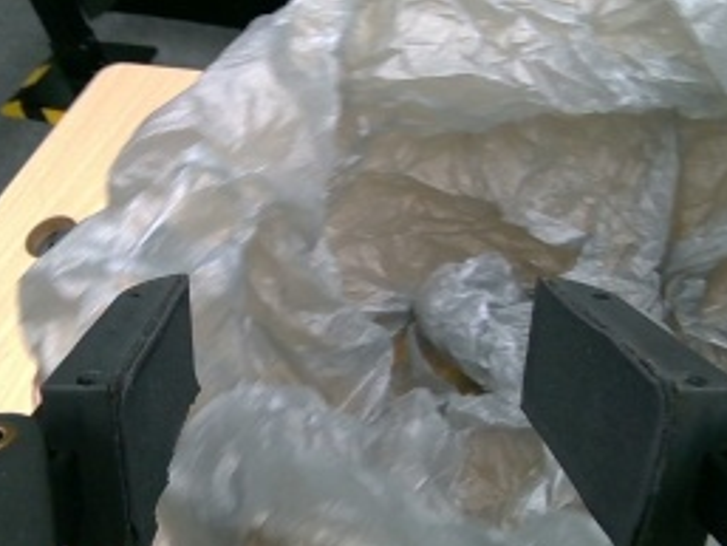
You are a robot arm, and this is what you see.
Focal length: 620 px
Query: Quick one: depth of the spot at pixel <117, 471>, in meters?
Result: Close to 0.068 m.
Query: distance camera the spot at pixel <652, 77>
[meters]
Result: Approximately 0.180 m.
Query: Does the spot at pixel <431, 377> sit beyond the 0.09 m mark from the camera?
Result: yes
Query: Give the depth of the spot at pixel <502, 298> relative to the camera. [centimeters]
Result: 20.1 cm or so.
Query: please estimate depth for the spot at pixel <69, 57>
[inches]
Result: 63.7 in, roughly.
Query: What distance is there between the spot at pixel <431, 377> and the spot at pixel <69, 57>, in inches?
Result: Estimated: 68.9 in.
